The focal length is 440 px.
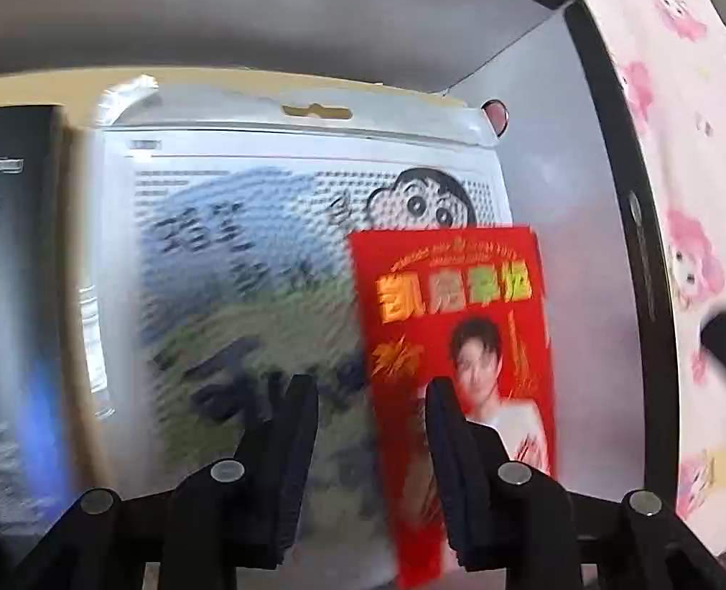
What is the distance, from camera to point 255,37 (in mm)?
147

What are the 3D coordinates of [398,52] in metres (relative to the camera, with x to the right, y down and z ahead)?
(0.015, -0.107, 0.174)

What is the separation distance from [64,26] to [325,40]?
104 millimetres

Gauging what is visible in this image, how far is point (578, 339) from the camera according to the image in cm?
19.3

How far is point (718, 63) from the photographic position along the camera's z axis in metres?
0.348

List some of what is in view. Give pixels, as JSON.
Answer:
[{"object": "clear-wrapped cartoon package", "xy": [257, 254]}, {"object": "black open box", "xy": [648, 269]}, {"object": "red envelope", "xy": [458, 340]}]

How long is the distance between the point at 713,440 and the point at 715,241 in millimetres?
199

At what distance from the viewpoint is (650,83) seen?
13.59 inches

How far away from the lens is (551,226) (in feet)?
0.657

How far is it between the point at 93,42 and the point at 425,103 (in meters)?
0.150

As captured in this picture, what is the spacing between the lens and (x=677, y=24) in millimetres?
349

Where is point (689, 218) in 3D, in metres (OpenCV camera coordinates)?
(0.315, -0.071, 0.337)

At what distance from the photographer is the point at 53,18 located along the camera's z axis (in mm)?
100

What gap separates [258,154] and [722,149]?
47.6cm

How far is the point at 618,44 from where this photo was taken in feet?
1.139
